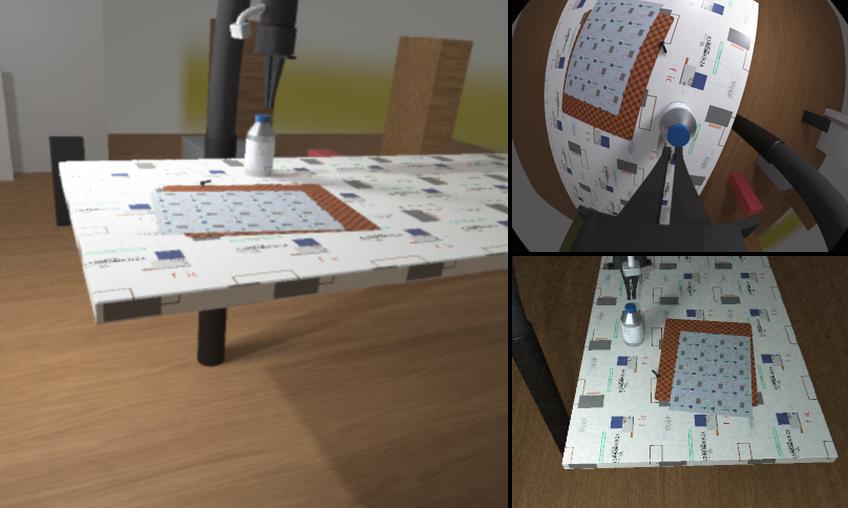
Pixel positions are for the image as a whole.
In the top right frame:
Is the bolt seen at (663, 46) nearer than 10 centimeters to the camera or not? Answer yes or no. no
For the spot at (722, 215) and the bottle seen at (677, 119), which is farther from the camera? spot at (722, 215)
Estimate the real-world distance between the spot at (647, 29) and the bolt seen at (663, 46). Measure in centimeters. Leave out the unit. 6.0
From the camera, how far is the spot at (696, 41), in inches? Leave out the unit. 8.7
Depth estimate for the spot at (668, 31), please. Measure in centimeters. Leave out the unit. 21.1
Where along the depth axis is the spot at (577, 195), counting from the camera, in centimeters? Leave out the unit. 38.9
